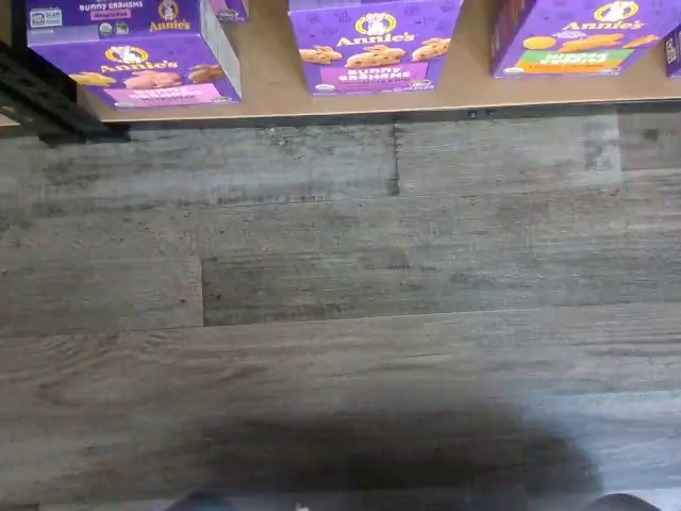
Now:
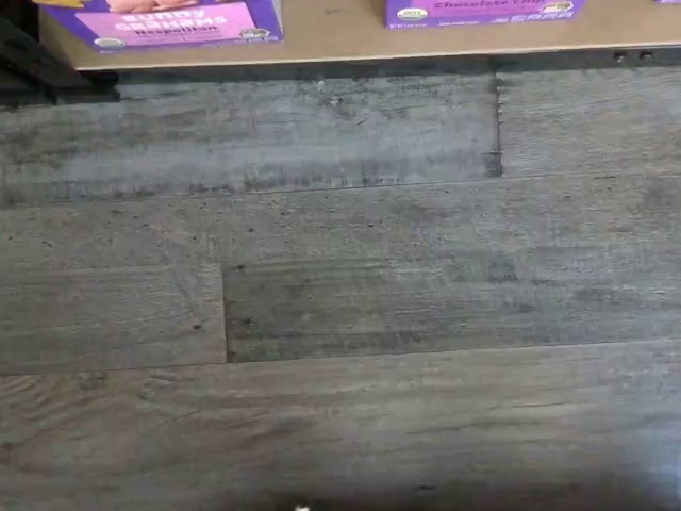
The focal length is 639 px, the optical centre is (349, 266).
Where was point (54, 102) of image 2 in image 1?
[84, 142]
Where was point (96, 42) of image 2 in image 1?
[115, 104]
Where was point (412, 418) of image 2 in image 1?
[334, 365]
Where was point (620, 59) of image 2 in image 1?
[473, 115]
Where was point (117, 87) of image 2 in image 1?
[128, 132]
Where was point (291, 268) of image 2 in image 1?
[250, 259]
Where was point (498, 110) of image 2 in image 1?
[396, 149]
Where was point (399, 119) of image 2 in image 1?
[327, 155]
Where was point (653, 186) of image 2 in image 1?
[504, 202]
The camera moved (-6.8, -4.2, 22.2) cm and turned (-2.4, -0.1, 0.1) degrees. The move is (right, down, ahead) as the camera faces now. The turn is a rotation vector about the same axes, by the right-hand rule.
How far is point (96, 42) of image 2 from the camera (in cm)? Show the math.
Same point in image 1: (115, 104)
Lens distortion: small
With the camera's turn undone = (115, 104) rotated by (2.4, 0.1, -0.1) degrees = (113, 76)
Parallax in y = 76 - 42 = 34 px
Pixels from centre = 76 - 266 = -190 px
Depth = (focal length × move down - pixels from centre × move ahead) / parallax = (639 × (-4.2) - (-190) × 22.2) / 34 = (-2683.8 - (-4218)) / 34 = 1534.2 / 34 = 45.1 cm
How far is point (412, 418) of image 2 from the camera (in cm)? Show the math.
Same point in image 1: (334, 365)
Lens distortion: small
With the camera's turn undone = (334, 365) rotated by (2.4, 0.1, -0.1) degrees = (335, 338)
Parallax in y = 338 - 418 = -80 px
Pixels from centre = 338 - 266 = 72 px
Depth = (focal length × move down - pixels from centre × move ahead) / parallax = (639 × (-4.2) - 72 × 22.2) / (-80) = (-2683.8 - 1598.4) / (-80) = -4282.2 / (-80) = 53.5 cm
